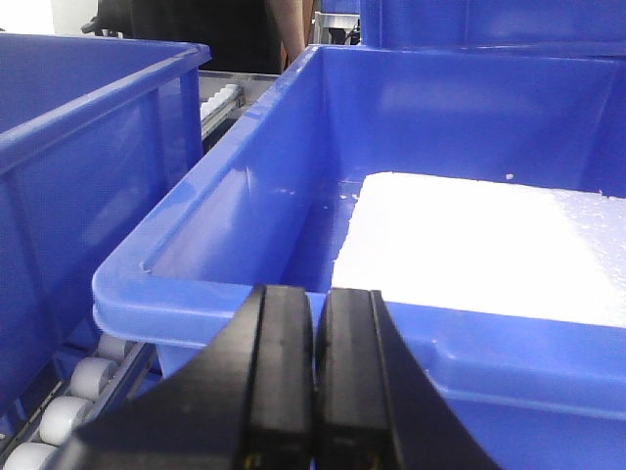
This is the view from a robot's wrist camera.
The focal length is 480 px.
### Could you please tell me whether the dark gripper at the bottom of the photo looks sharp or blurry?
Somewhat blurry

### Give an estimate of the distance between the blue crate seen at [294, 236] and the spot at [495, 74]. Report lengths in inches. Just the number.
11.6

### Estimate how far from the lens the blue crate seen at [294, 236] is. Report lengths in inches. Just the number.
18.6

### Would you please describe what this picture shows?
A dark two-fingered gripper is in front of blue plastic bins, one of which holds a flat white item, with white rollers visible at the lower left.

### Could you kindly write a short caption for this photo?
A gripper reaches toward a blue bin with a white item inside.

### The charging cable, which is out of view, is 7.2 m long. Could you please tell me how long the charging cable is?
The charging cable is 7.2 m long.

